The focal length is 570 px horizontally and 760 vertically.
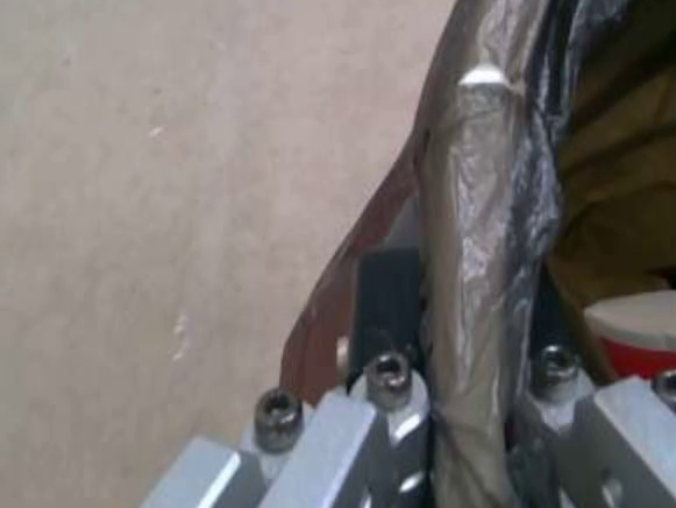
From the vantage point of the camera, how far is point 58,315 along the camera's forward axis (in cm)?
70.2

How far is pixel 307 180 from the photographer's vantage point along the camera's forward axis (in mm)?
764

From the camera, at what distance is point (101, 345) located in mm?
672

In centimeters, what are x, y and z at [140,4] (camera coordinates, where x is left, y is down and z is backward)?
(35.6, -34.0, -104.8)

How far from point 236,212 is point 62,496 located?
11.99 inches

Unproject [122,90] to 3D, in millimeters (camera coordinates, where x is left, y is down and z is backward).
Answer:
(336, -194, -919)

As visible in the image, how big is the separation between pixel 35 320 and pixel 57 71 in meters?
0.402

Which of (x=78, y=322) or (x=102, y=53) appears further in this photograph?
(x=102, y=53)

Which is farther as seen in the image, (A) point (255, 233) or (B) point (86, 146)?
(B) point (86, 146)

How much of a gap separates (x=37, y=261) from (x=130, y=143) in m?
0.178

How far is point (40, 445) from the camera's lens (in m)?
0.620

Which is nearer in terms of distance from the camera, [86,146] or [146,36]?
[86,146]

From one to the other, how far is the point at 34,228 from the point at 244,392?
368 millimetres

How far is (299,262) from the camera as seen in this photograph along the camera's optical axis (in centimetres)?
69.6

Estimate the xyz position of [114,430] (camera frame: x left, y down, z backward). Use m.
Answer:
(0.228, 0.136, -0.616)

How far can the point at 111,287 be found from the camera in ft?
2.346

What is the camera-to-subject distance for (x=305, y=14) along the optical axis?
0.972 m

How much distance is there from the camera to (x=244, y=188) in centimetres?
77.1

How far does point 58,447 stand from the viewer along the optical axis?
61.6cm

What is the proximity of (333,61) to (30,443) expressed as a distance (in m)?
0.555

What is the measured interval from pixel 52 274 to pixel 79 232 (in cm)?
5.4

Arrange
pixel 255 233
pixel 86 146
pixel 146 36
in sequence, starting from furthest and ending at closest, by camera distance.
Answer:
pixel 146 36, pixel 86 146, pixel 255 233

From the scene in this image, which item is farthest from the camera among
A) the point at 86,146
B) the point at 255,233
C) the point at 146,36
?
the point at 146,36
